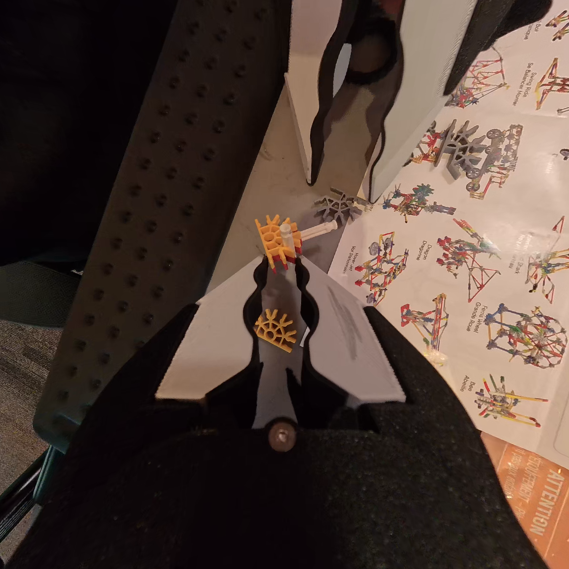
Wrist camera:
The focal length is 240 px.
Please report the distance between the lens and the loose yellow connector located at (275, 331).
0.175 m
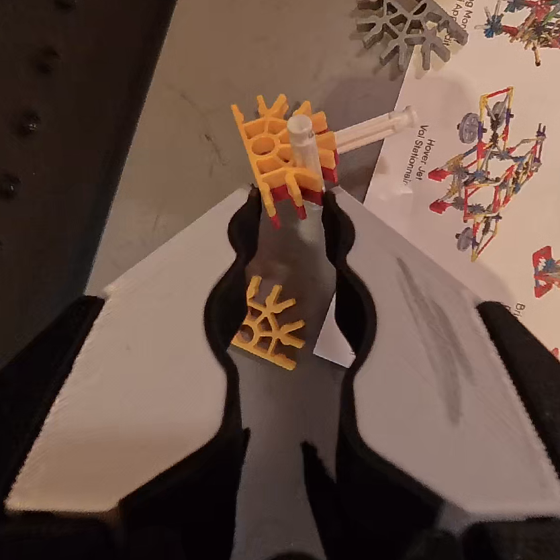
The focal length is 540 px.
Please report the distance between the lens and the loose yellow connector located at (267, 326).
0.181 m
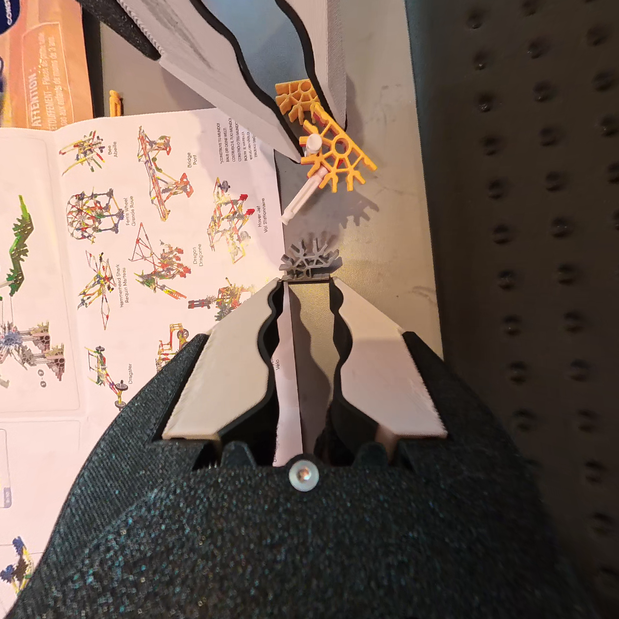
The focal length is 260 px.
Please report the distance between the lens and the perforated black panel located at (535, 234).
0.120 m
